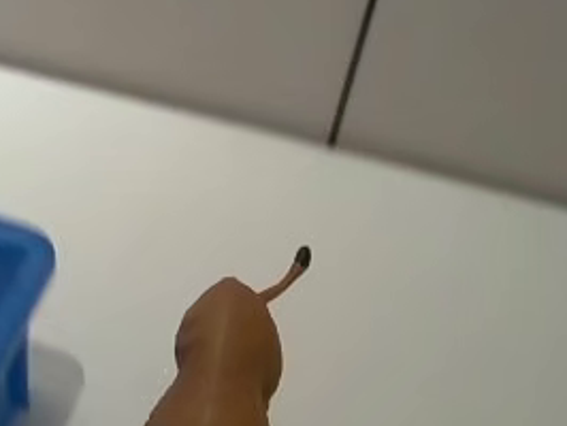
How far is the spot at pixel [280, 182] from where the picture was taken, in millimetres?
Close to 441 mm.
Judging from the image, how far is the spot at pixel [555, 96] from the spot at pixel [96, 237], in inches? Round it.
Best guess: 9 in.
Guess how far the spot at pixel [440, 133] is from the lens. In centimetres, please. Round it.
Around 46 cm.
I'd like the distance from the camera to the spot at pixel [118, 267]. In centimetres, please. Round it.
37 cm from the camera.
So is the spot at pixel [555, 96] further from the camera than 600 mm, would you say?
No
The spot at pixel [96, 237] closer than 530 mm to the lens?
Yes
